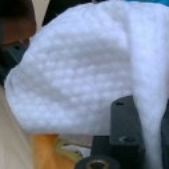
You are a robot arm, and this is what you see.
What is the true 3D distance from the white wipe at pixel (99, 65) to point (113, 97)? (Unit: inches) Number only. 0.5
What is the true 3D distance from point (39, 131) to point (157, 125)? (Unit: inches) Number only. 2.0
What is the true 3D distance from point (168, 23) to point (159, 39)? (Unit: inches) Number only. 0.4
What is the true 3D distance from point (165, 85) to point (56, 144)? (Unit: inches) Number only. 2.3
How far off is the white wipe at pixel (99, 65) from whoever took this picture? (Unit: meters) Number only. 0.106
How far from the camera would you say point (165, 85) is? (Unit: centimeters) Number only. 9.0
